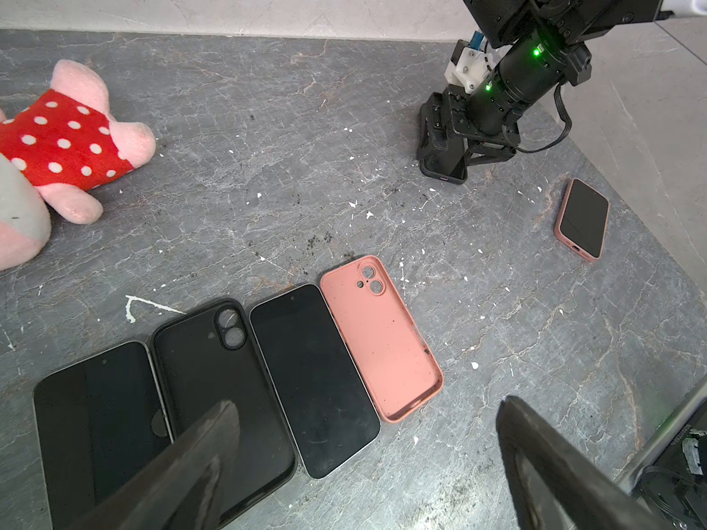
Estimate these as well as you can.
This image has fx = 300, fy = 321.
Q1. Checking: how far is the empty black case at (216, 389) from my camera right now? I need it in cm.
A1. 24.6 cm

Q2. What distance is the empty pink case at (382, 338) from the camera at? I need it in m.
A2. 0.305 m

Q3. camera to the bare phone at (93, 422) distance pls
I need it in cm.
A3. 21.6 cm

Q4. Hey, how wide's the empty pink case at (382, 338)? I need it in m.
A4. 0.075 m

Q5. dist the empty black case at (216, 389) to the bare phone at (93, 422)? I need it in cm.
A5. 8.1 cm

